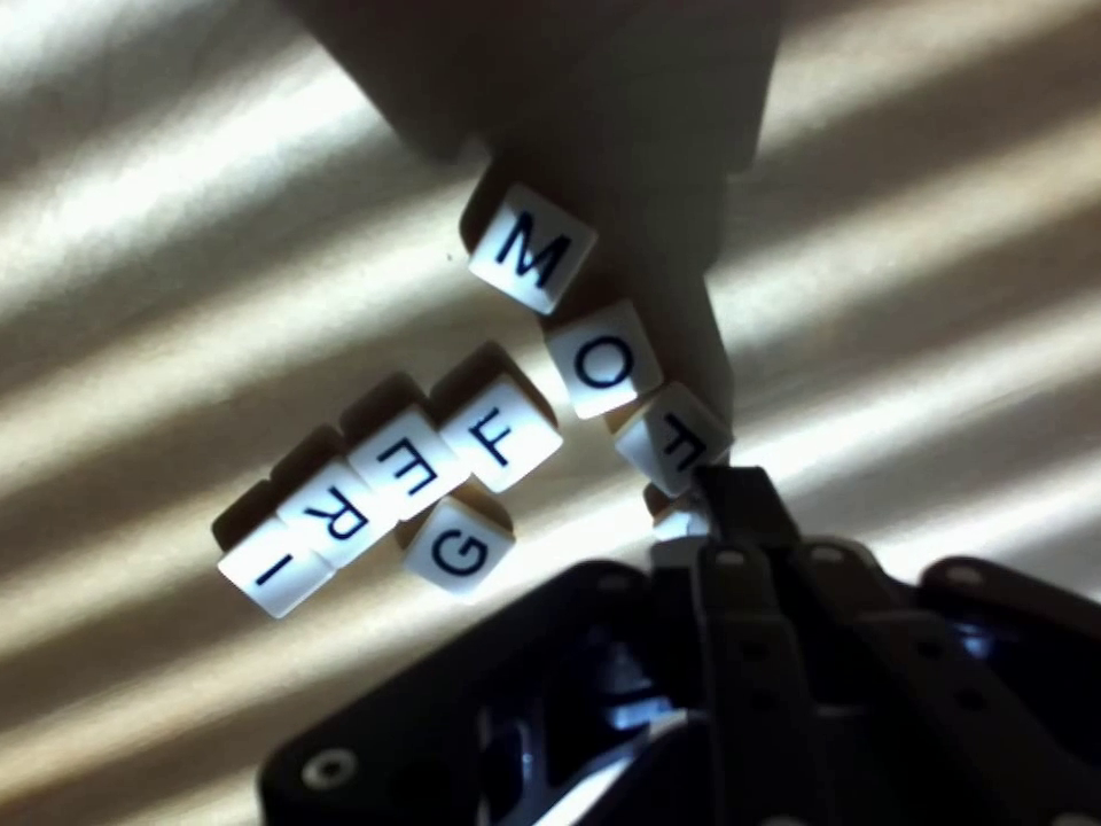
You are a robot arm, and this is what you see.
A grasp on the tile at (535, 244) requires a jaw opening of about 0.7 inches.
